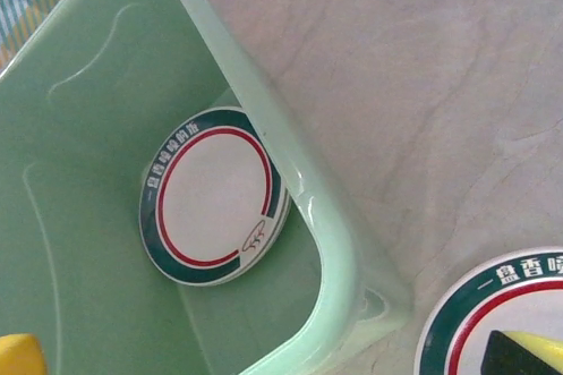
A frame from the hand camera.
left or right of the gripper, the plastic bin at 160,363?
With the gripper as reference, the plastic bin at 160,363 sits to the left.
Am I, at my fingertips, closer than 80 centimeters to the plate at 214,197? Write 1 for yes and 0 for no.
1
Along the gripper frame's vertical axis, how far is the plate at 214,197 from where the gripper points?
The up/down offset of the plate at 214,197 from the tool axis, in the tool frame, is 13.6 centimeters down.
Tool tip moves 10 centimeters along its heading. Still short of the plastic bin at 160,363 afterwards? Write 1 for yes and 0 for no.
1
